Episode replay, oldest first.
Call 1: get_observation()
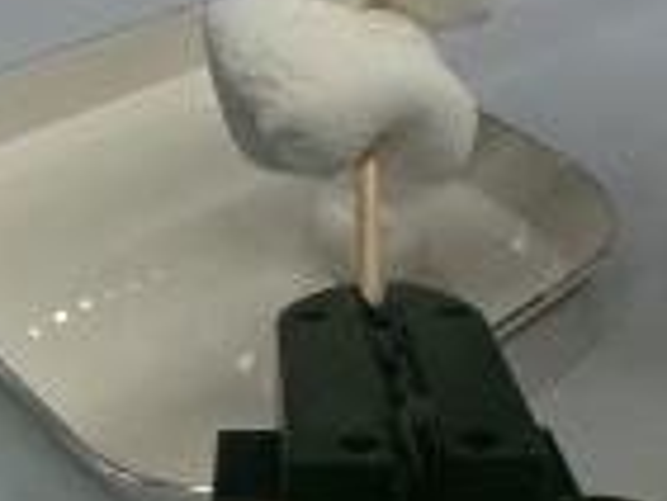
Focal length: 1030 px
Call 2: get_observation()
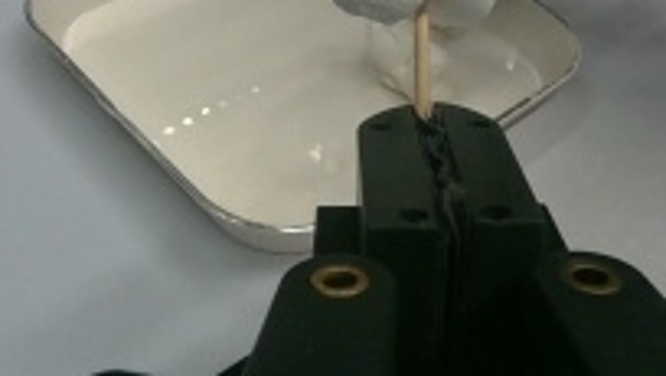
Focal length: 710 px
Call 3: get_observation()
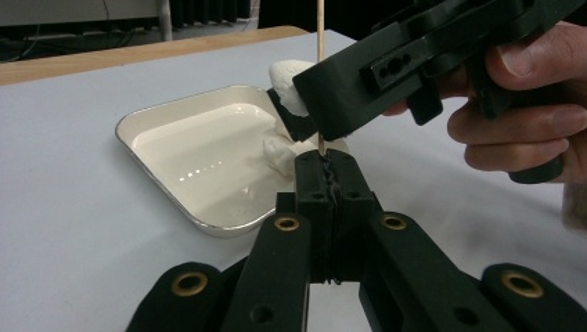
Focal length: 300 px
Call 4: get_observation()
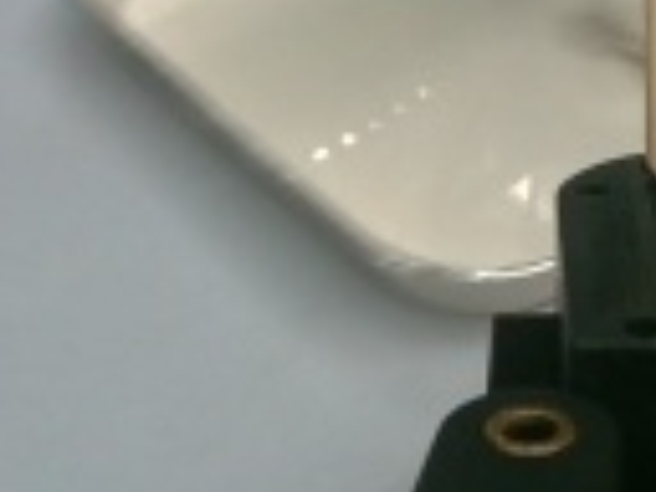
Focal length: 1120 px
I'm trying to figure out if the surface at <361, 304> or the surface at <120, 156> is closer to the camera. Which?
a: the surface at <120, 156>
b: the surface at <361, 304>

b

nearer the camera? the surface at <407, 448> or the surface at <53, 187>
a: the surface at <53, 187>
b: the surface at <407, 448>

b

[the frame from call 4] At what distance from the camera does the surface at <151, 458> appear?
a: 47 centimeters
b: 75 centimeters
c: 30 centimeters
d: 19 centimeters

d

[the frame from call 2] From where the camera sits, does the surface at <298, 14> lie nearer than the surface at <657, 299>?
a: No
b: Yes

a

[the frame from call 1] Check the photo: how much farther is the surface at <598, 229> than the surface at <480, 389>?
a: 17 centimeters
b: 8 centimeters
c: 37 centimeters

a

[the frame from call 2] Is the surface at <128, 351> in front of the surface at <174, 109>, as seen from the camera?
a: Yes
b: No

a

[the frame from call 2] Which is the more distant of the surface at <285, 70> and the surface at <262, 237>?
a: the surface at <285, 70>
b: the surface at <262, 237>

a

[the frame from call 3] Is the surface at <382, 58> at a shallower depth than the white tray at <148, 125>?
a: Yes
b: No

a

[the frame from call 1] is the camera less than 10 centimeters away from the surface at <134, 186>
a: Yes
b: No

b

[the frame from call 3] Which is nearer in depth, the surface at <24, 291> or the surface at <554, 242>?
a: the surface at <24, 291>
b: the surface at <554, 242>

a

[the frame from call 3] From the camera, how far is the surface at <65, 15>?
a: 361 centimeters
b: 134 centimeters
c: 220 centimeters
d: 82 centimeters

b

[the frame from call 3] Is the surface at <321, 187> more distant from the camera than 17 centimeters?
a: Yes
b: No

b

